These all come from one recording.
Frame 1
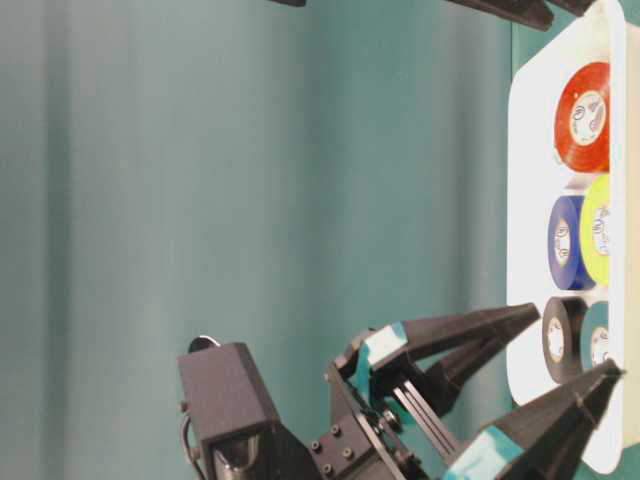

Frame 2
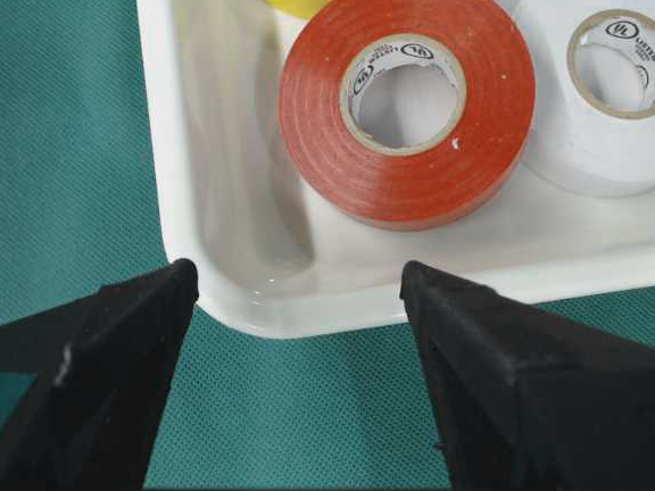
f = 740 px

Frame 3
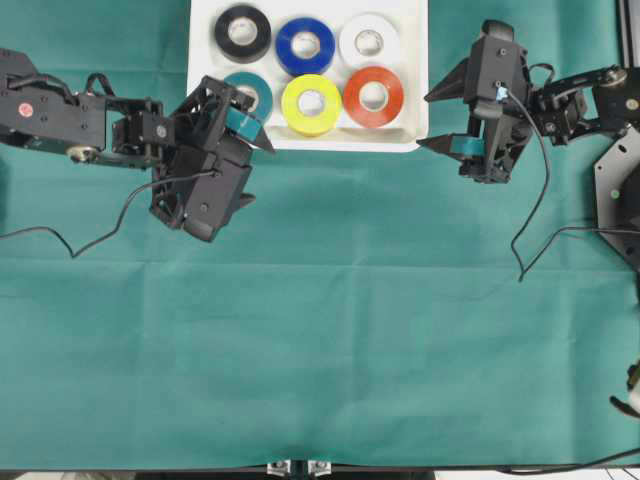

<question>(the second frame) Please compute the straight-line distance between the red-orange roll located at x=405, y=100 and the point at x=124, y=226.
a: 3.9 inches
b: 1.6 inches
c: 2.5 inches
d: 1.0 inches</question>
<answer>a: 3.9 inches</answer>
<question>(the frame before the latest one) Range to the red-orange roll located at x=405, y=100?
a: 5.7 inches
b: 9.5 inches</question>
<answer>b: 9.5 inches</answer>
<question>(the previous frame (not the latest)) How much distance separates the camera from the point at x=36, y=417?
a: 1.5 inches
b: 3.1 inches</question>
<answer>b: 3.1 inches</answer>
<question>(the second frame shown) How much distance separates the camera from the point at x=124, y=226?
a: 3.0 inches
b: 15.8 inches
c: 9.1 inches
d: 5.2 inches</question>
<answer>c: 9.1 inches</answer>
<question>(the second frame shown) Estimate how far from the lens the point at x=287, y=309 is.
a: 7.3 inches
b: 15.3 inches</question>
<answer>a: 7.3 inches</answer>
